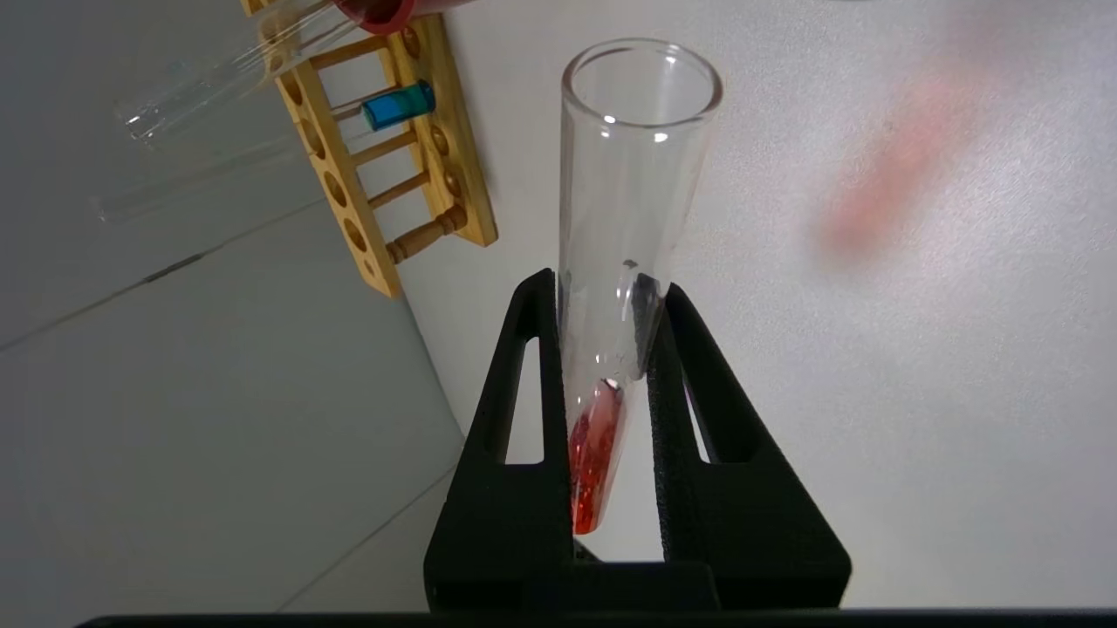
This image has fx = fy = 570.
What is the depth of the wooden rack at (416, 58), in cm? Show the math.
Real size ≈ 12.6 cm
Edges: (356, 41), (434, 241)
Size in the image = √((434 - 356)² + (241 - 41)²) = 215 px
Distance from the camera = focal length · real size / size in the image = 570 · 12.6 / 215 = 33.4 cm
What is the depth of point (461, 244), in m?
0.450
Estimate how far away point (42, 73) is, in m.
0.377
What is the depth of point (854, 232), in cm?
19.8
